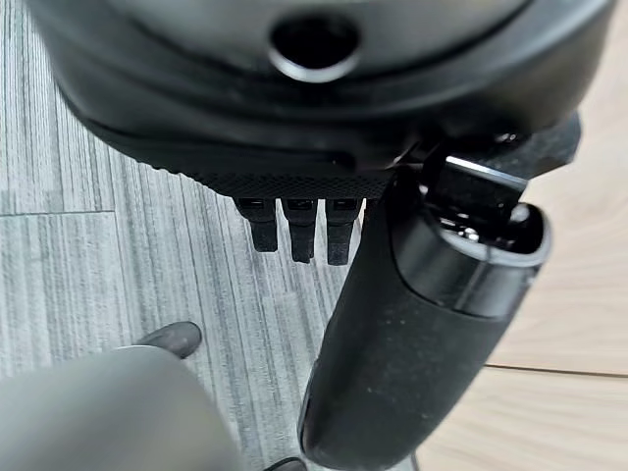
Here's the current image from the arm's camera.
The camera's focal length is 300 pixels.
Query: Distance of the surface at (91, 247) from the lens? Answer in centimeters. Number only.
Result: 52.6
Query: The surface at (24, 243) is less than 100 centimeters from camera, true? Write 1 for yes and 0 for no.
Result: 1
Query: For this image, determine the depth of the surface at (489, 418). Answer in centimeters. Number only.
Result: 50.9
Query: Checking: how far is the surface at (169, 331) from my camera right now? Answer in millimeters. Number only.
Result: 523
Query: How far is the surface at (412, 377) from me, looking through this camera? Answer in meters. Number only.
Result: 0.069
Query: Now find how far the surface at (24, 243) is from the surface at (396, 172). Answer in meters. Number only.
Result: 0.669
